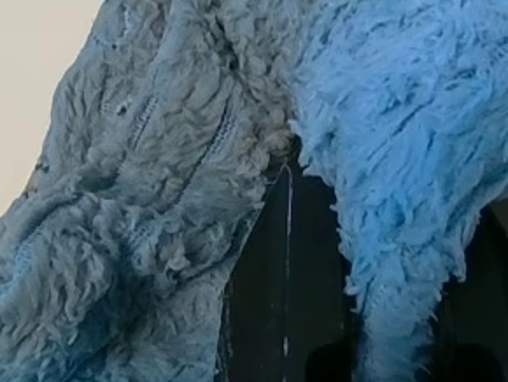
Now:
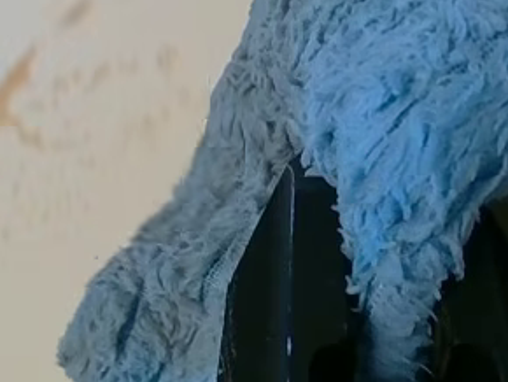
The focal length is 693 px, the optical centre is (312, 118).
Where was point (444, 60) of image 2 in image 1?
moved
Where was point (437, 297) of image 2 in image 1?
on the gripper
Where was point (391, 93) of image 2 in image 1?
moved
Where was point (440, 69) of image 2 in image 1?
moved
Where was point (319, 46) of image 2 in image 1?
moved
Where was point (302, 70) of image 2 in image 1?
moved
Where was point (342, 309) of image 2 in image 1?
on the gripper
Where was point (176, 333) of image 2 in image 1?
moved
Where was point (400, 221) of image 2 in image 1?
moved
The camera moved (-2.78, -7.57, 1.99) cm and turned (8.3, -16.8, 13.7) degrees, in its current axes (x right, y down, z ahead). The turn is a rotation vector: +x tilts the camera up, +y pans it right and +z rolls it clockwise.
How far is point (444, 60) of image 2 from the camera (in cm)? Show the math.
Same point in image 1: it moved, so can't triangulate
Depth by eye: about 8.7 cm
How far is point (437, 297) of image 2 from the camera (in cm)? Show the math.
Same point in image 1: it moves with the camera, so can't triangulate
Depth by eye: about 8.3 cm
